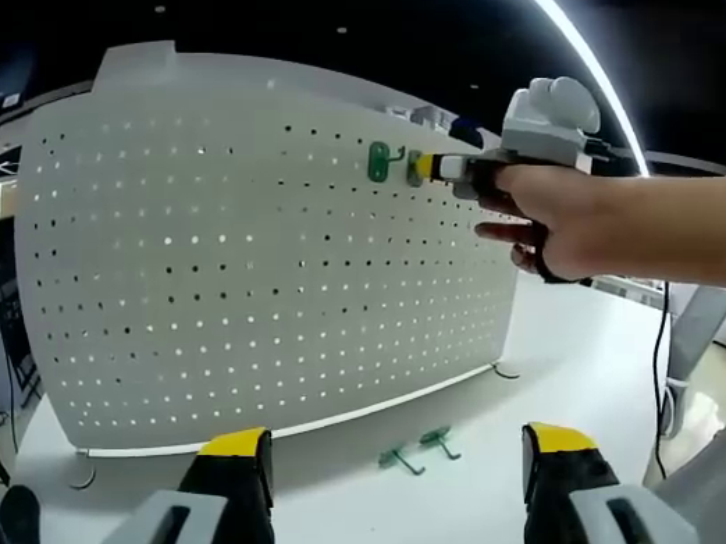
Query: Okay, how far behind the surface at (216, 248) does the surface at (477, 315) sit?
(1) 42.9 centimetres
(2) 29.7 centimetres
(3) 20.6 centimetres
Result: 3
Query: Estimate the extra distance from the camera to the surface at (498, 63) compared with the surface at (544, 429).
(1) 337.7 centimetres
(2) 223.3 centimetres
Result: 2
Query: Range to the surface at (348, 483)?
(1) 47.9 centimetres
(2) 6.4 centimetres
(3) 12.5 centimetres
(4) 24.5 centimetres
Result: 4
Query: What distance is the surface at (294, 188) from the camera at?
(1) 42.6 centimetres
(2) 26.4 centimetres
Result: 2
